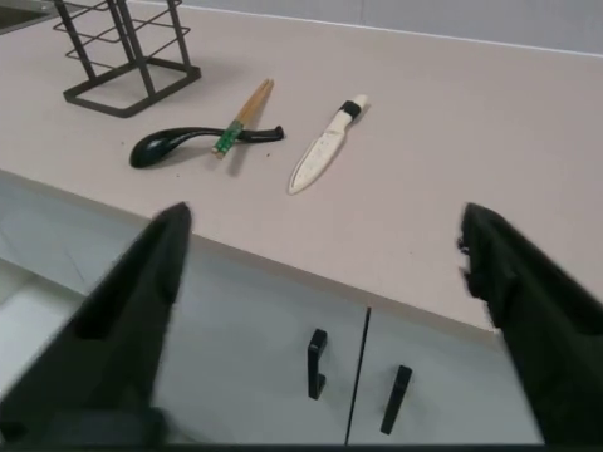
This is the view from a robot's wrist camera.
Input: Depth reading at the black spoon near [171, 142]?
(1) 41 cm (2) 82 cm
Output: 1
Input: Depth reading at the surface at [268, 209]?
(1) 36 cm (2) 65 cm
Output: 1
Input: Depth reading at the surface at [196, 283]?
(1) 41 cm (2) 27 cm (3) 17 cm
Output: 1
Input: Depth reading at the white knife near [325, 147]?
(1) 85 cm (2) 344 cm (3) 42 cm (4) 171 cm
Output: 3
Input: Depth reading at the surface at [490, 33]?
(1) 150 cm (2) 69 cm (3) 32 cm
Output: 2
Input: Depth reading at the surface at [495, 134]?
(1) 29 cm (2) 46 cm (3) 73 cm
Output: 2
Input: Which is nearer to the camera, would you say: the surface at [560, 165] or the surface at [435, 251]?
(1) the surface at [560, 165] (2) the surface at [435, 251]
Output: 2
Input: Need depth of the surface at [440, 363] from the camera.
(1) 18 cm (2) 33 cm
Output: 2
